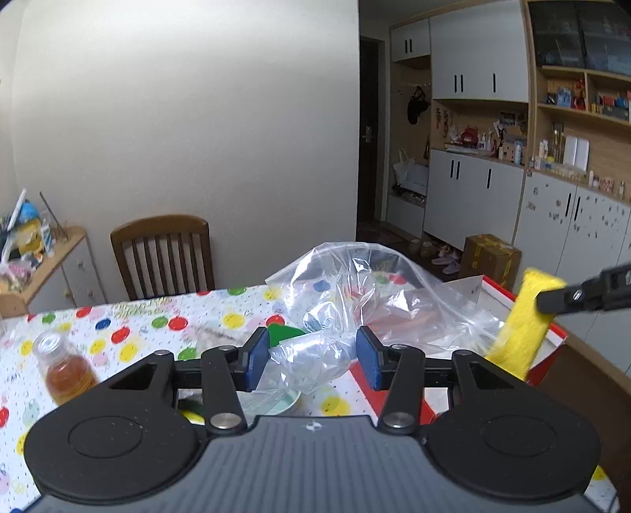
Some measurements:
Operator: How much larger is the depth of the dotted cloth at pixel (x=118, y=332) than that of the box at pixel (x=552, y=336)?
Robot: roughly 0.156 metres
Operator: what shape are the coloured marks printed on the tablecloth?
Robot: round dots
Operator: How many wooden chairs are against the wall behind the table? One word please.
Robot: One
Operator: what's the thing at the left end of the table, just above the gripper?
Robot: It's a clear jar or bottle with amber-brown contents.
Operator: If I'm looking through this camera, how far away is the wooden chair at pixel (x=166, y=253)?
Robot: roughly 1.135 metres
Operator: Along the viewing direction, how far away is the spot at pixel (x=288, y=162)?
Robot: roughly 1.199 metres
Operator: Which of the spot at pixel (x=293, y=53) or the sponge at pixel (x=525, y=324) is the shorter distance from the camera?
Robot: the sponge at pixel (x=525, y=324)
